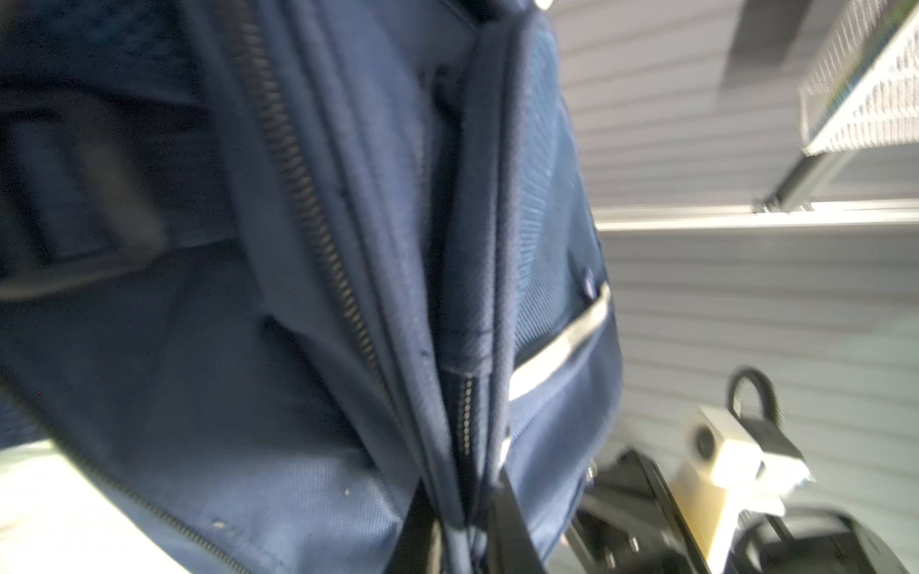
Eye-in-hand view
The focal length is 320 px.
> Needed: the hand-frame displacement taking the fingertips to the zip near (467, 416). (Unit: inches) Roughly is fine. Use a full sentence.
I can touch the zip near (467, 416) with my fingertips by moving 0 inches to the right, 1 inch up and 0 inches back.
